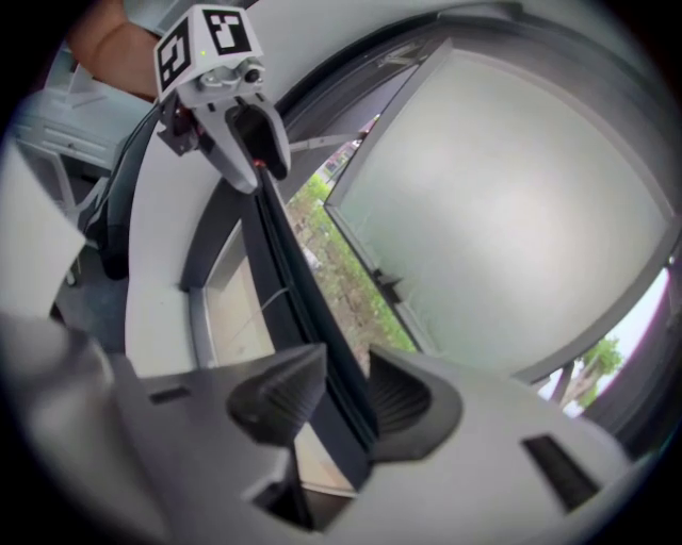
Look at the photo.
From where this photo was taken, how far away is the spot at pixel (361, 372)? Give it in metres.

0.140 m

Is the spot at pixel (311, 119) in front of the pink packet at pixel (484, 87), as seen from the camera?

I can't answer that: there isn't a pink packet in the photo.

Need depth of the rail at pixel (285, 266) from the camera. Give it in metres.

0.206 m

